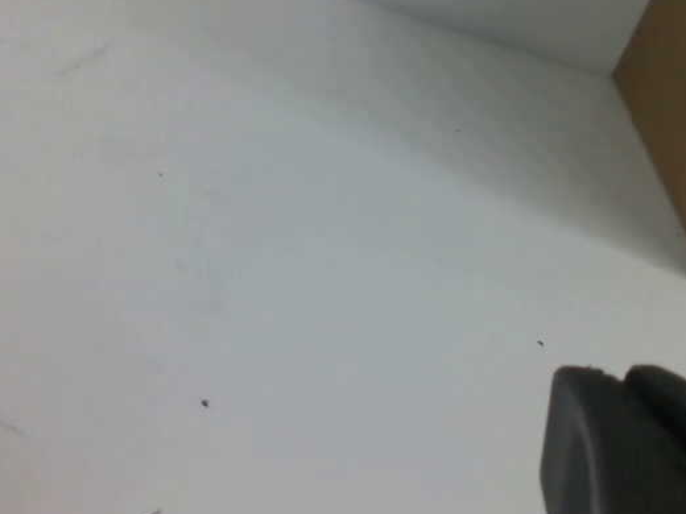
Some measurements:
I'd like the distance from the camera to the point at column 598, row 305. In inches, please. 14.8 inches.
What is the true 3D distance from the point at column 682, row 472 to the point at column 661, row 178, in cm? 46.8 centimeters.
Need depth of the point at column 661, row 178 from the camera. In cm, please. 51.3 centimeters.
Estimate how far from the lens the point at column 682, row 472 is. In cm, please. 8.1 centimeters.
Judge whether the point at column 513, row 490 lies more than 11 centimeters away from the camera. Yep.
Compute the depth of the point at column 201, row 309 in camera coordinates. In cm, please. 30.7 centimeters.
